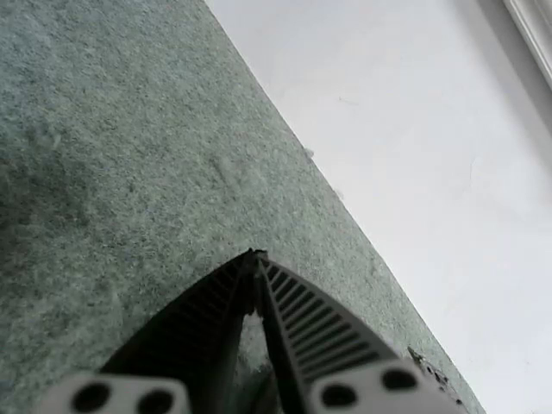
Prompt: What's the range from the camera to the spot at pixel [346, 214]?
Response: Around 0.465 m.

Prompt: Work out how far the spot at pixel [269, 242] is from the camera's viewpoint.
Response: Around 0.317 m.

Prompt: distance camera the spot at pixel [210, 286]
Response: Around 0.110 m.

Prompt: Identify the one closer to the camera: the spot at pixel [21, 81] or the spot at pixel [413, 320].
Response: The spot at pixel [21, 81].

